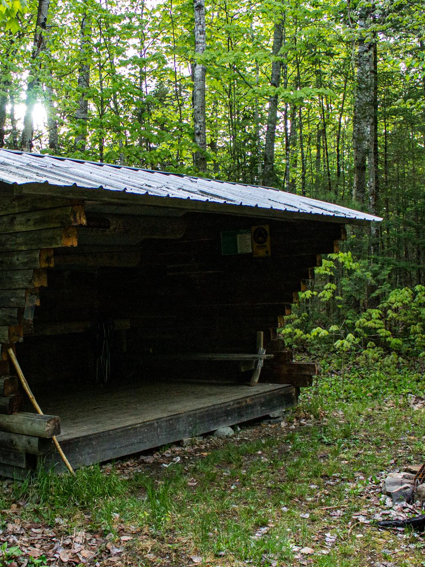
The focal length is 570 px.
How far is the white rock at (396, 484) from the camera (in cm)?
499.6
